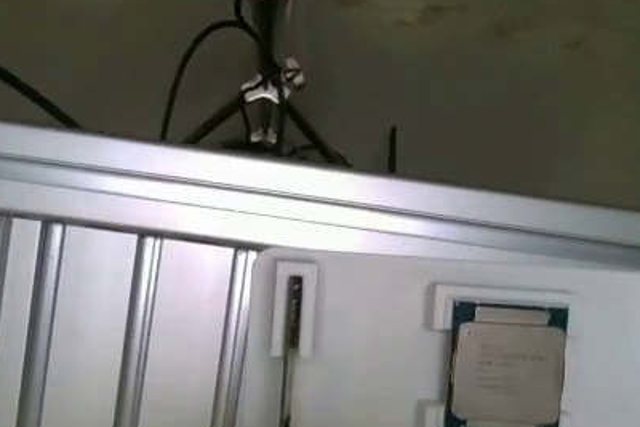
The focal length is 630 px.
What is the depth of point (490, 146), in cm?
111.7
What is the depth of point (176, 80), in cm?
109.8
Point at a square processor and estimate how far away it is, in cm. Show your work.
Location: (506, 375)
Edges: (450, 367), (563, 375)
Size in pixels = √((563 − 450)² + (375 − 367)²) = 113 px
True size ≈ 4.3 cm
Depth = focal length × true size ÷ size in pixels = 630 × 4.3 ÷ 113 = 24.0 cm
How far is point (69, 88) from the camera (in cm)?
109.8
